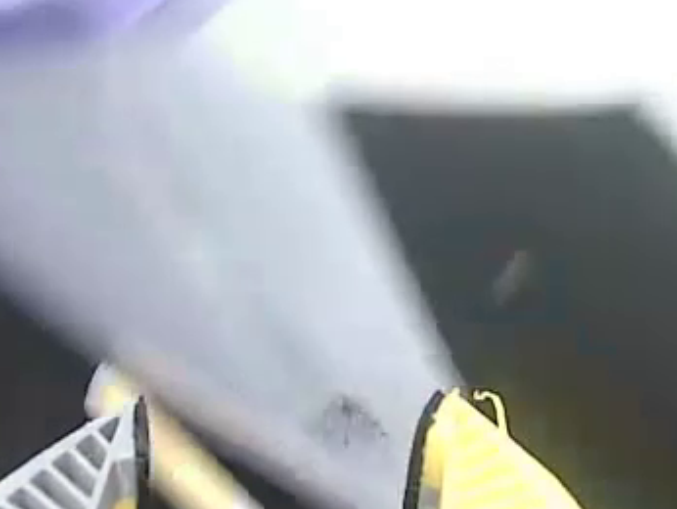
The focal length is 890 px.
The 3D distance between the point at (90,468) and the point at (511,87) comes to 62 centimeters.
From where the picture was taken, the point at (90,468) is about 11 centimeters away.
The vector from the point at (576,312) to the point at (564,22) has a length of 26 centimeters.
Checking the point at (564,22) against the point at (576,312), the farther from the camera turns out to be the point at (564,22).
